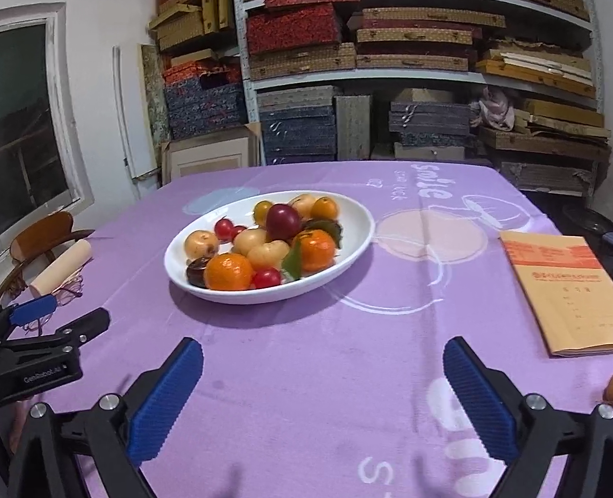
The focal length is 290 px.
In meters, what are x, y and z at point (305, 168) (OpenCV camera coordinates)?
(-0.004, -0.204, 0.727)

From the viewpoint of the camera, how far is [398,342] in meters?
0.22

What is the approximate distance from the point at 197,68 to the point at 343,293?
1779mm

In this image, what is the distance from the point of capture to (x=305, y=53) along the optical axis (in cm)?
116.6

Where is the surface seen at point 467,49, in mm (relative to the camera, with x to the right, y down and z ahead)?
(745, -962, 993)

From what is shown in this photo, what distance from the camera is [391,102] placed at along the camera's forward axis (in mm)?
1223

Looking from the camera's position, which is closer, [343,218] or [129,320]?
[129,320]

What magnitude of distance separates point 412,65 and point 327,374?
1.36 meters

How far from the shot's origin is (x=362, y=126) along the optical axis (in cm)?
133.7

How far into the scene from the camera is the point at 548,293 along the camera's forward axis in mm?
224

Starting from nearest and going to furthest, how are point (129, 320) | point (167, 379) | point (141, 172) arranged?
point (167, 379) → point (129, 320) → point (141, 172)

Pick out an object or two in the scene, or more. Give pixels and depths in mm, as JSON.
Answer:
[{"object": "tan paper booklet", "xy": [570, 293], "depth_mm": 215}, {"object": "white oval ceramic dish", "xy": [365, 231], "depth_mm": 328}]

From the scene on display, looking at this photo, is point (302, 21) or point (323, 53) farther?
point (323, 53)

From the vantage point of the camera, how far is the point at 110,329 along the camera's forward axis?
27.2 cm

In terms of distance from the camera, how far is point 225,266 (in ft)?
0.86

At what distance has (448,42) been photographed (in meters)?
0.96

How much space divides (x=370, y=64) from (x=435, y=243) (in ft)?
3.81

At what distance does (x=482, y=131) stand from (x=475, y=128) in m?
0.05
